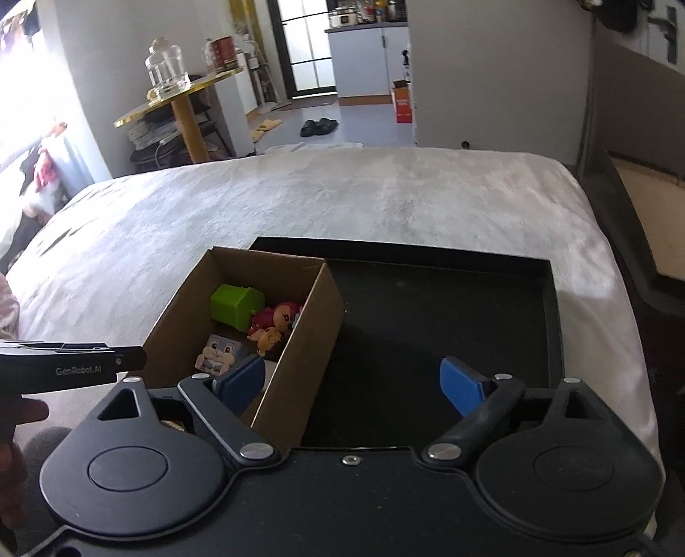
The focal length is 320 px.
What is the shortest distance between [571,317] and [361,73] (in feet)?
8.35

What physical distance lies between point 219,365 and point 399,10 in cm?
277.3

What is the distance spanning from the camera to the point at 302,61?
254.5 cm

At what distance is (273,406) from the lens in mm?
208

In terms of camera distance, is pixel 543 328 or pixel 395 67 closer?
pixel 543 328

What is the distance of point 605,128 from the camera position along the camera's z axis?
0.48m

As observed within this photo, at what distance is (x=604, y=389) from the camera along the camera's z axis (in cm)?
23.0

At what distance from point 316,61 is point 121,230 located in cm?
275.1

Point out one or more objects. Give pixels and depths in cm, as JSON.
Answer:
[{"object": "gold table", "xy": [184, 107], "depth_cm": 91.2}, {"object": "tray", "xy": [450, 309], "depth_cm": 33.6}, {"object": "green block", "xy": [233, 304], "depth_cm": 31.1}, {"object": "orange carton", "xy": [403, 103], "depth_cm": 182.1}]

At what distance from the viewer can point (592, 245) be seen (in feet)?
1.19

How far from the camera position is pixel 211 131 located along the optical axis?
148.7cm

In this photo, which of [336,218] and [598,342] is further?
[336,218]

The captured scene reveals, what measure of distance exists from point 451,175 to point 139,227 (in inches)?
26.93

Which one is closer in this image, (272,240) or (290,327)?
(290,327)

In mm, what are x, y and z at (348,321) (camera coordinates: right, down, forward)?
(-3, 44, 349)

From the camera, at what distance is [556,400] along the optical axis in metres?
0.07

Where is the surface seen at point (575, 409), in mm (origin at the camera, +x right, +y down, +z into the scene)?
(64, 37, 69)

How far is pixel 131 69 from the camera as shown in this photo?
115.9 centimetres
